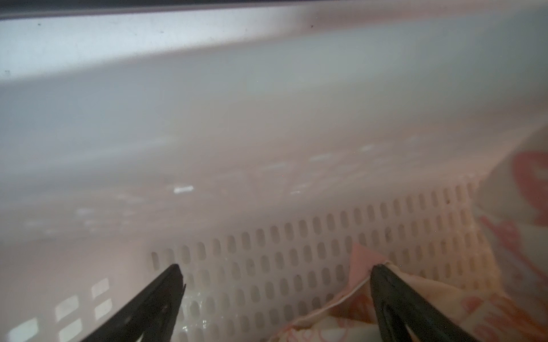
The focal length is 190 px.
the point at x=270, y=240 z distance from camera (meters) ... 0.127
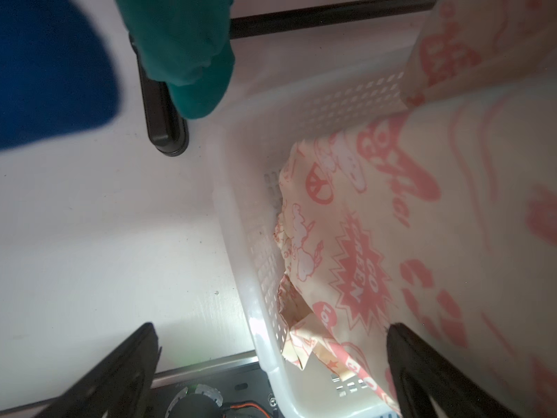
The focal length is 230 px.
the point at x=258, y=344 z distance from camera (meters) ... 0.186
